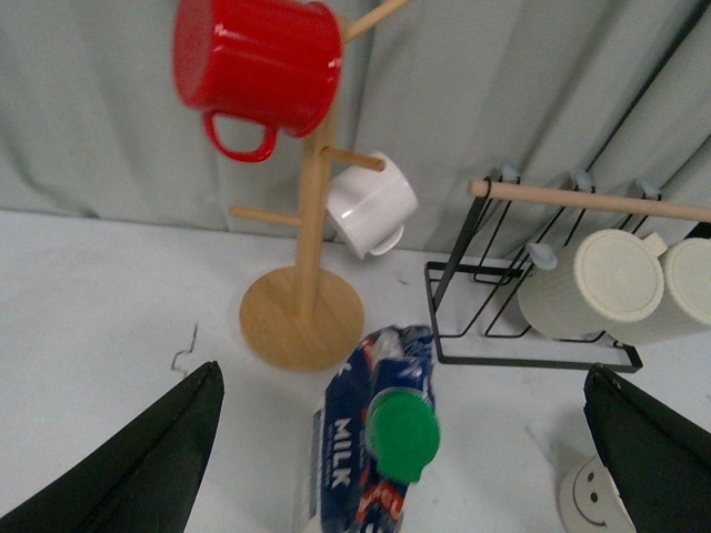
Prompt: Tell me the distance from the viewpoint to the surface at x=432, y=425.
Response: 183 millimetres

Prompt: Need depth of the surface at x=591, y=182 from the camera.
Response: 432 millimetres

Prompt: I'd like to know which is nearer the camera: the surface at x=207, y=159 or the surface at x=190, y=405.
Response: The surface at x=190, y=405

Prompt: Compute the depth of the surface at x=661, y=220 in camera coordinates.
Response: 400 millimetres

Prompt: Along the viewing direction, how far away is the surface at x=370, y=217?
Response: 355 millimetres

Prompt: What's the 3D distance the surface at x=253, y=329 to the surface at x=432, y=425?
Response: 282 millimetres

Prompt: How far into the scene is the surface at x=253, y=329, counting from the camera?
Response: 432 millimetres

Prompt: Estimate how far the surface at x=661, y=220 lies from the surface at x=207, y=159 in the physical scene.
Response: 425 millimetres

